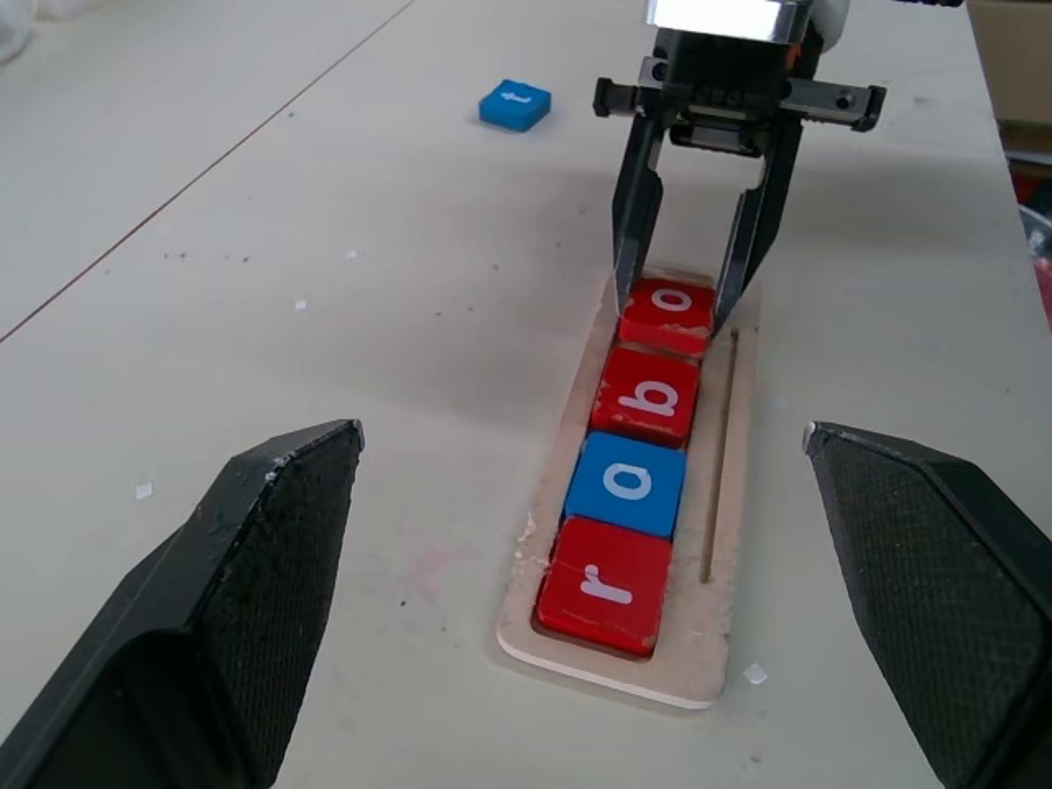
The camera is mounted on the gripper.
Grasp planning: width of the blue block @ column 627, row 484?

3.1 cm

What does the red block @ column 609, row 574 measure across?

3.0 cm

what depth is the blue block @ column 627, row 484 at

18.6 cm

